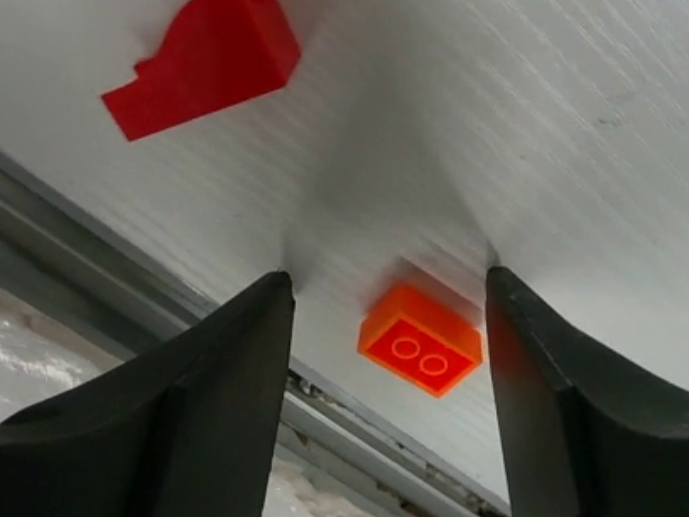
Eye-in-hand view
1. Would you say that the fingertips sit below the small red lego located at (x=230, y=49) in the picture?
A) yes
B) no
A
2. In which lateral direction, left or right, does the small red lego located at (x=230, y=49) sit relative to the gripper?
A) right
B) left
B
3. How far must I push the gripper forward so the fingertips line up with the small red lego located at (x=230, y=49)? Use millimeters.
8 mm.
